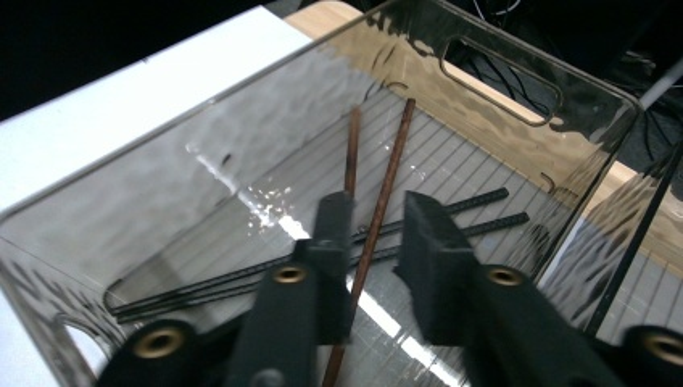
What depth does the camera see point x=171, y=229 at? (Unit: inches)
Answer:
7.8 inches
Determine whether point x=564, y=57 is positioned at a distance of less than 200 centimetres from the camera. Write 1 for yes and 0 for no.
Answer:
1
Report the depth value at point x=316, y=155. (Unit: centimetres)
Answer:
24.3 centimetres
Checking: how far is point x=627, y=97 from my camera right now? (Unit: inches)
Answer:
7.2 inches
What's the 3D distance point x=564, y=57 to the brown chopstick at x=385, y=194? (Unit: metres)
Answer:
1.324 metres
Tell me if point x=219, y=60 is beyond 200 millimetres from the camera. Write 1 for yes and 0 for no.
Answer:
1
